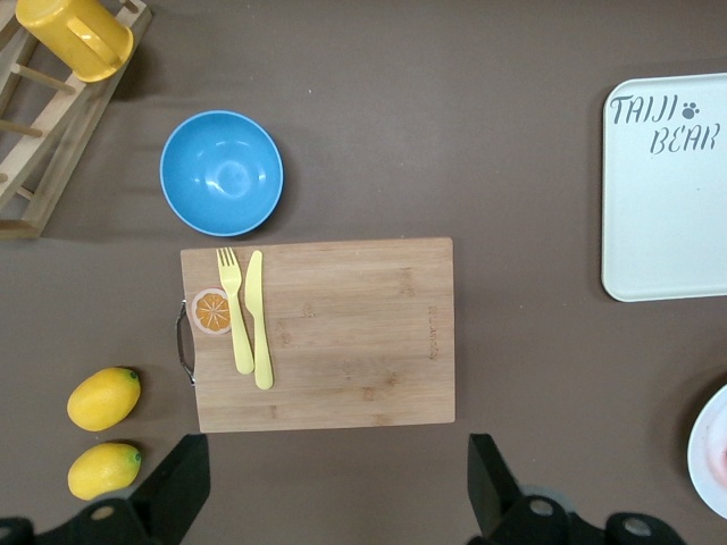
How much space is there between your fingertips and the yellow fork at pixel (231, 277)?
around 0.403 metres
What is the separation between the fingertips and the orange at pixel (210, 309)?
around 0.417 metres
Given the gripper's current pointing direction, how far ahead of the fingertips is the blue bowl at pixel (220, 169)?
around 0.369 metres
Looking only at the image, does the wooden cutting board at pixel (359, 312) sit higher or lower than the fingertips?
higher
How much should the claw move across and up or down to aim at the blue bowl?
left 0.163 metres, then up 0.158 metres
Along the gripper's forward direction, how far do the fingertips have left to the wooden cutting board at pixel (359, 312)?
around 0.380 metres
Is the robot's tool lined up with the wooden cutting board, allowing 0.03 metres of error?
yes
